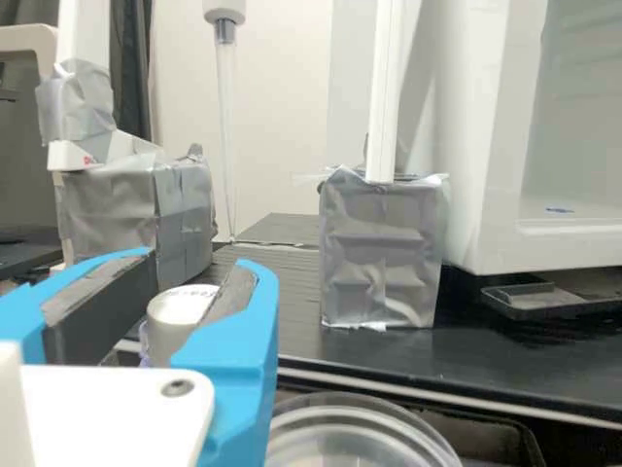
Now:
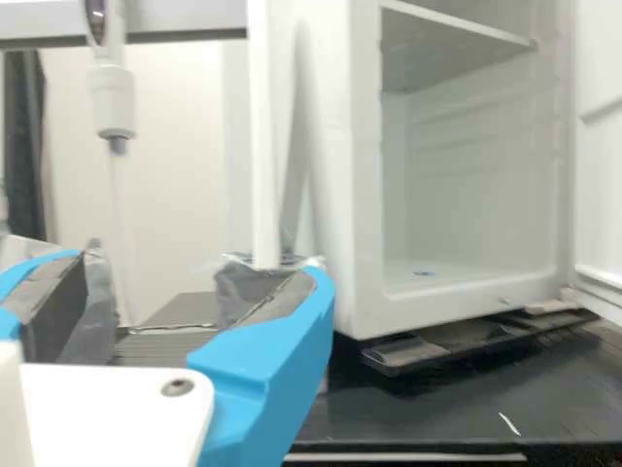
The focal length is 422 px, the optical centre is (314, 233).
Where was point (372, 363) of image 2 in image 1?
[494, 302]
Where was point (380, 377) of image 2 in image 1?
[500, 320]
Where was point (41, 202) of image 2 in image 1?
[146, 115]
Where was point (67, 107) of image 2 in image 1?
[170, 17]
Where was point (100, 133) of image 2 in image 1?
[209, 15]
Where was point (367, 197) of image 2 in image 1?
[515, 104]
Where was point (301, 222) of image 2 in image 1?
[418, 136]
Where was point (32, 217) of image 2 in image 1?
[138, 129]
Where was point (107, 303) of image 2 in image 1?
[206, 209]
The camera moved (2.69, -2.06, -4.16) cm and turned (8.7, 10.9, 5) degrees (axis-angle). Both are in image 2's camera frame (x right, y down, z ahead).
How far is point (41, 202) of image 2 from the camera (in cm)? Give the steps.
Same point in image 1: (146, 115)
Lens distortion: small
Corrected for the turn = (146, 115) rotated by (-8.7, -10.9, -5) degrees = (43, 193)
Disparity in y = 193 - 202 = -9 px, too small to triangulate
Depth ~ 121.4 cm
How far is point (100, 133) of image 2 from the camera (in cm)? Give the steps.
Same point in image 1: (209, 15)
Lens distortion: small
Corrected for the turn = (209, 15) rotated by (-8.7, -10.9, -5) degrees = (112, 92)
Disparity in y = 92 - 133 = -41 px
Pixels from centre = 92 - 233 = -141 px
Depth = (focal length * move down - pixels from centre * move ahead) / disparity = (422 * (-2.06) - (-141) * (-4.16)) / (-41) = (-869.32 - 586.56) / (-41) = -1455.88 / (-41) = 35.5 cm
